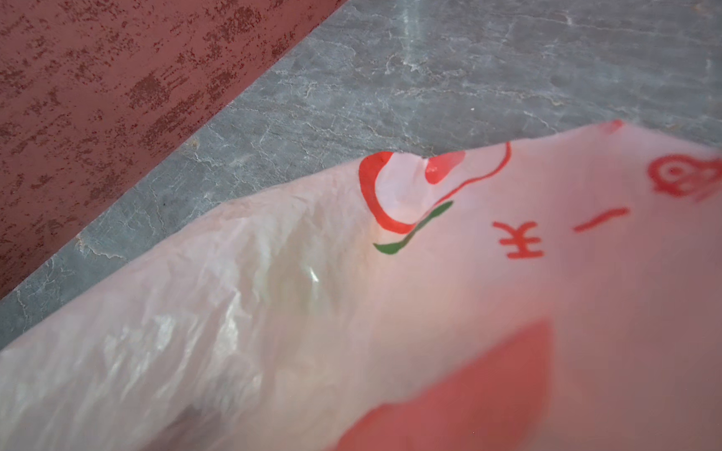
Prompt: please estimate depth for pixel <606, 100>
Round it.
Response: 22 centimetres

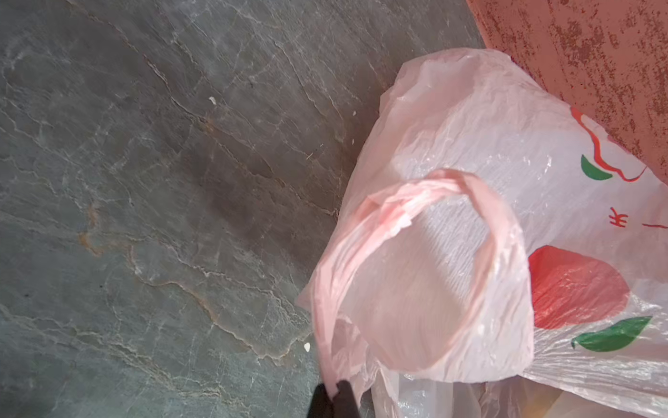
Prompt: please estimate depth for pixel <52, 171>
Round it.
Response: 17 centimetres

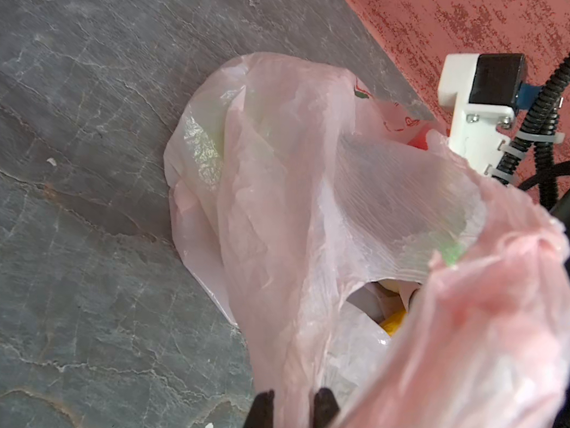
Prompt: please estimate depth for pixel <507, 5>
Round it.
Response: 51 centimetres

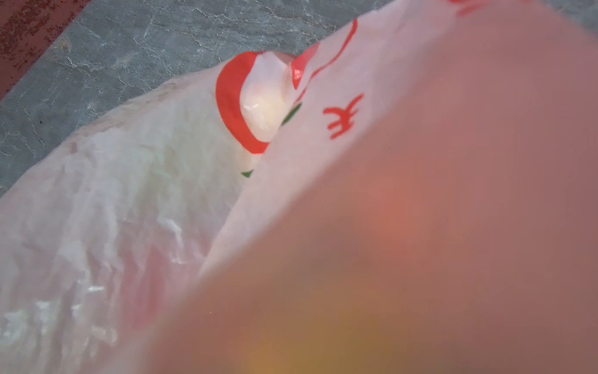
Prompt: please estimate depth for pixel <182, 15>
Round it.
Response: 28 centimetres

